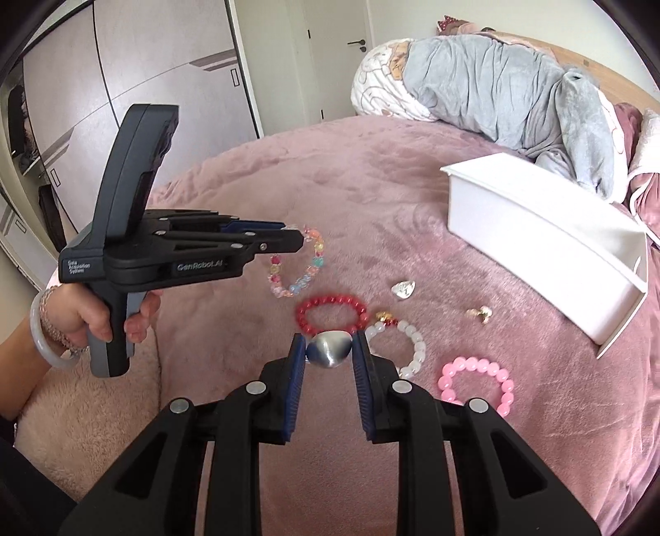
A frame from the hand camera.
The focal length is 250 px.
| the spot at (352, 197) depth | 0.445 m |
| more distant of the spot at (366, 472) / the spot at (461, 318) | the spot at (461, 318) |
| the spot at (402, 185) distance from lens | 0.468 m |
| the spot at (323, 380) camera depth | 0.211 m |
| distance camera to the spot at (263, 303) | 0.289 m |
| the spot at (451, 414) distance from lens | 0.065 m |
| Euclidean distance the spot at (366, 472) to the spot at (352, 197) | 0.416 m |
